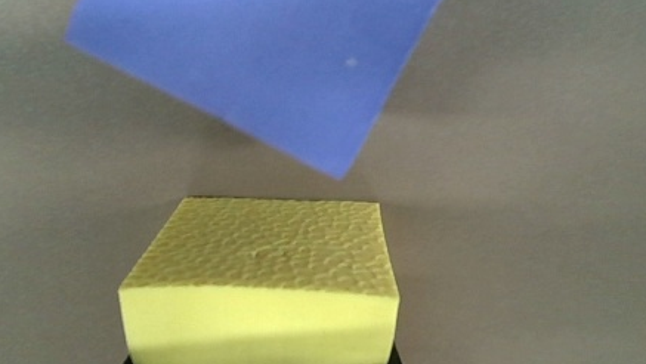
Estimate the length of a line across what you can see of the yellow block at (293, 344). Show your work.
Real size ≈ 5.5 cm
Edges: (127, 344), (392, 344)
Apparent size = 392 - 127 = 265 px
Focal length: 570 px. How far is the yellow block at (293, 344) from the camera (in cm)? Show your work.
Depth = focal length * real size / apparent size = 570 * 5.5 / 265 = 11.8 cm
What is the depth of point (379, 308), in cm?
11.5
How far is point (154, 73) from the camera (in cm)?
10.6
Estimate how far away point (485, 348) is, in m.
0.187
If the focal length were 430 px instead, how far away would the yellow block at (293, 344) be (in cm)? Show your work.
Depth = focal length * real size / apparent size = 430 * 5.5 / 265 = 8.9 cm
